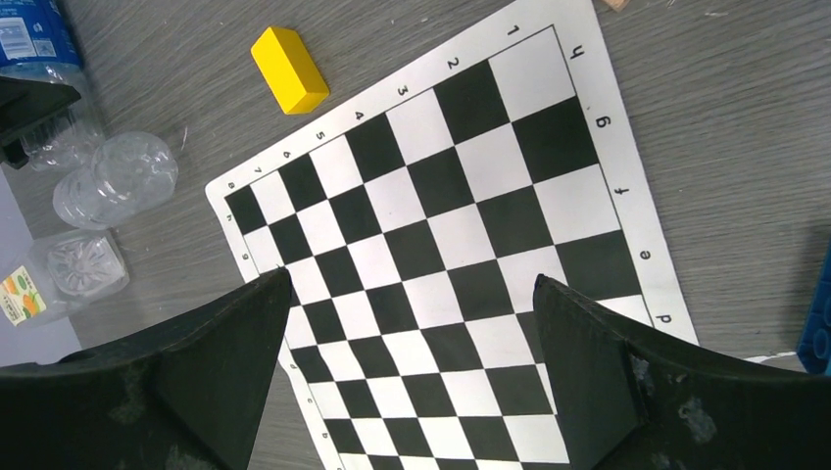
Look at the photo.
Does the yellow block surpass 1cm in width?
Yep
